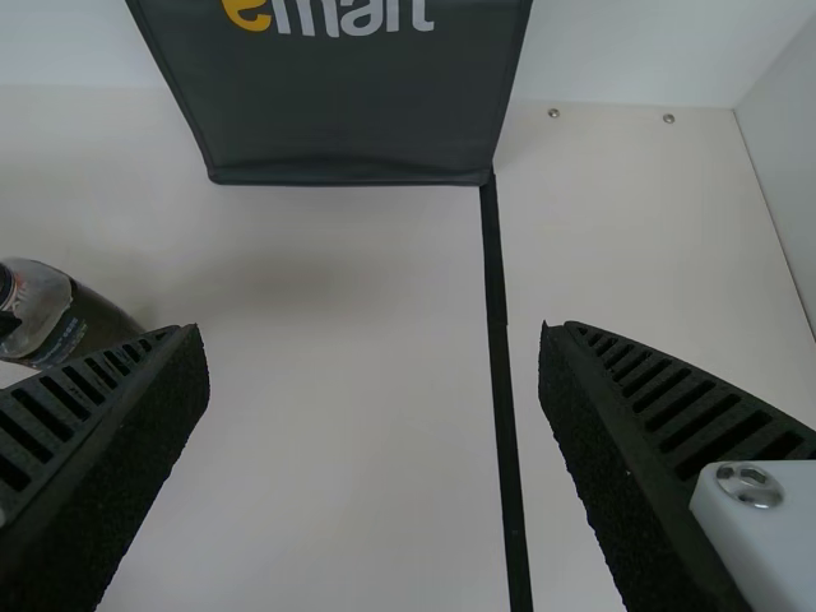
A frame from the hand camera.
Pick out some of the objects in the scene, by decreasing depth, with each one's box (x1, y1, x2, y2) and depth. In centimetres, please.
- dark gray emart bag: [127, 0, 532, 185], 41.7 cm
- dark plastic bottle: [0, 259, 144, 368], 32.1 cm

